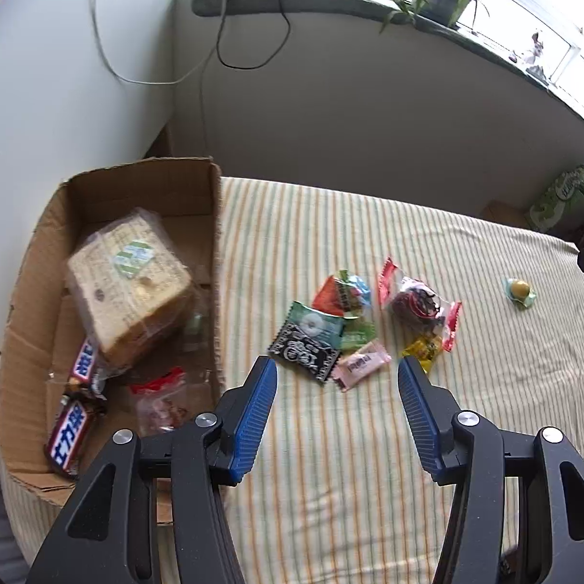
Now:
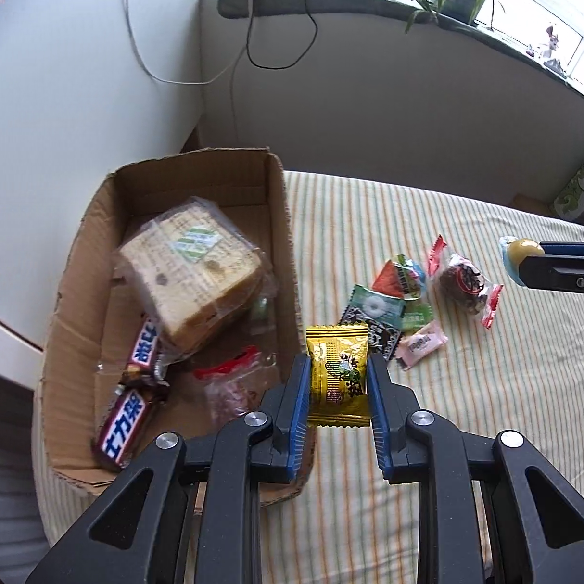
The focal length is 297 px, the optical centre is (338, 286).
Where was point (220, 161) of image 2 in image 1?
[165, 171]
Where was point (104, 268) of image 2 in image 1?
[55, 278]
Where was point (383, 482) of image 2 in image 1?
[317, 503]
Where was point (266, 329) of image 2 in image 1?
[199, 345]
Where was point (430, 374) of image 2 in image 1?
[370, 396]
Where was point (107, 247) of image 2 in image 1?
[59, 257]
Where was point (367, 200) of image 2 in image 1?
[317, 209]
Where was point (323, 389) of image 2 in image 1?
hidden
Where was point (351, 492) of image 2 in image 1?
[282, 511]
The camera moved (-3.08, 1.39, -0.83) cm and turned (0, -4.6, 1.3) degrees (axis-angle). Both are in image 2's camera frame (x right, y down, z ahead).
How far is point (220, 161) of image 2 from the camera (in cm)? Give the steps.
Match in image 1: (165, 171)
Lens distortion: too large to triangulate
Depth by eye ~ 23.0 cm
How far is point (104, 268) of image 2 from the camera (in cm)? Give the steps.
Match in image 1: (55, 278)
Lens distortion: too large to triangulate
Depth by eye ~ 19.7 cm
